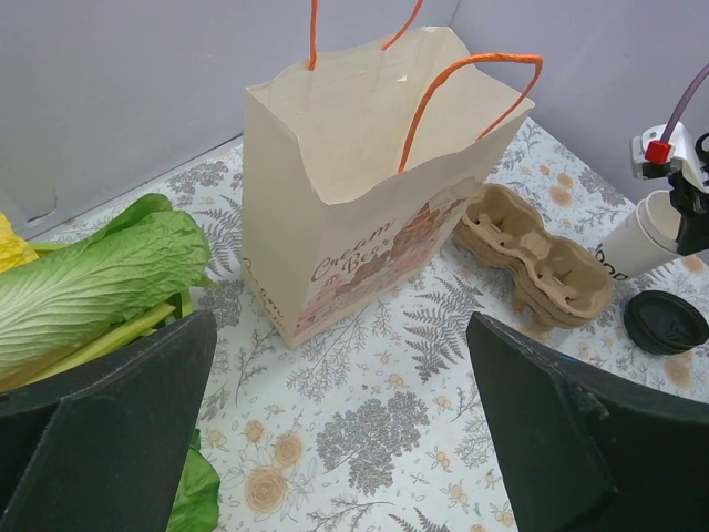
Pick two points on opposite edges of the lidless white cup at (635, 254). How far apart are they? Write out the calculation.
Real size ≈ 7.4 cm
Edge pixels: (618, 225), (646, 271)
Apparent size = √((646 - 618)² + (271 - 225)²) = 54 px
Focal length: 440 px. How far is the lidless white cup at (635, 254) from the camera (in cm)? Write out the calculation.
Distance = focal length · real size / apparent size = 440 · 7.4 / 54 = 60.3 cm
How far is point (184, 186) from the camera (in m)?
0.560
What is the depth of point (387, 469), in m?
0.451
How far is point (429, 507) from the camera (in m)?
0.443
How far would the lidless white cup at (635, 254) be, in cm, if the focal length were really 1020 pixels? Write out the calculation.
Distance = focal length · real size / apparent size = 1020 · 7.4 / 54 = 139.8 cm
